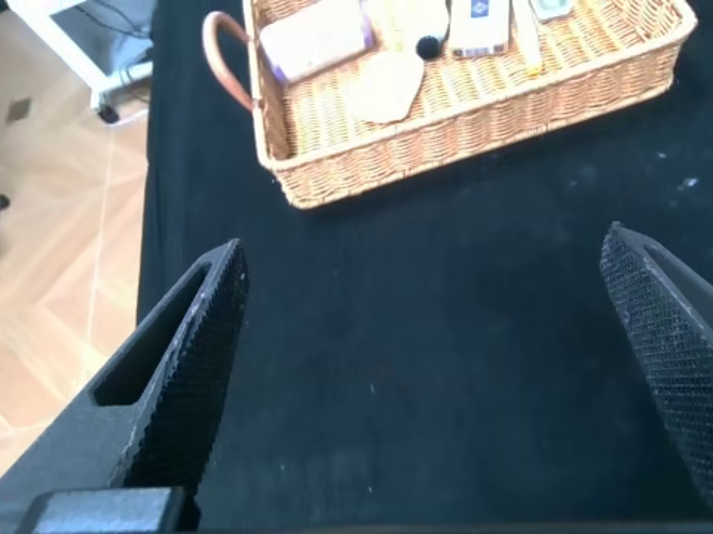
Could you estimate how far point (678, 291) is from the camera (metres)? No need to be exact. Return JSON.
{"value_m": 0.09}
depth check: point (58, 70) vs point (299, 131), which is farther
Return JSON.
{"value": "point (58, 70)"}
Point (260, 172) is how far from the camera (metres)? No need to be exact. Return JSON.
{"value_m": 0.53}
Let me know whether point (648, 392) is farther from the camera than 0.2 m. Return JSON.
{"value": true}
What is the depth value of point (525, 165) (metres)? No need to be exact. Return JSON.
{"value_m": 0.44}
